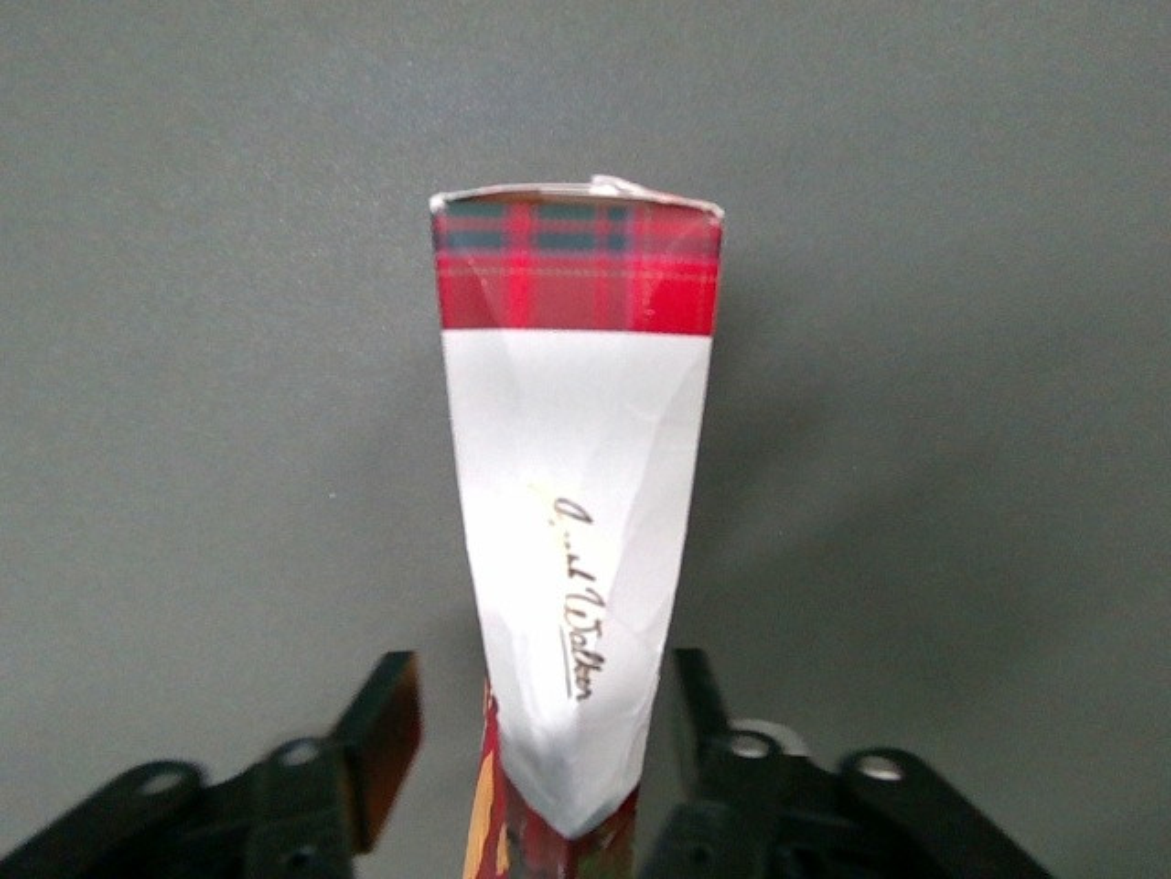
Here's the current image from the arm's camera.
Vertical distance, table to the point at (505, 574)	10.0 cm
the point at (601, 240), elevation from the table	10.0 cm
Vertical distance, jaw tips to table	5.4 cm
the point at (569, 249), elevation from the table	10.1 cm
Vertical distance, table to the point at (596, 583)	10.4 cm
